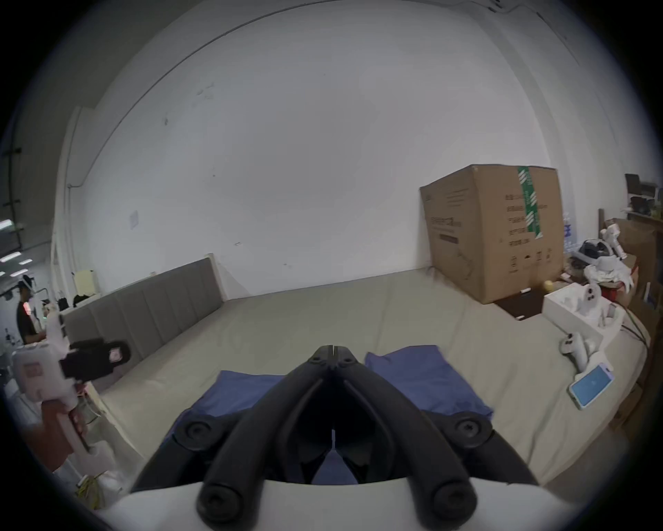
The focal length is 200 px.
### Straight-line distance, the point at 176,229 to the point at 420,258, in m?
~1.900 metres

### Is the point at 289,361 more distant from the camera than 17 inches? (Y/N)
Y

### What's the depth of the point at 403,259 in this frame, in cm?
~118.6 centimetres

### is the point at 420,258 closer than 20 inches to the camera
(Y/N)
N

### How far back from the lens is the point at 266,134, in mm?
~1093 millimetres

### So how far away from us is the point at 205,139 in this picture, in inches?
~44.5 inches

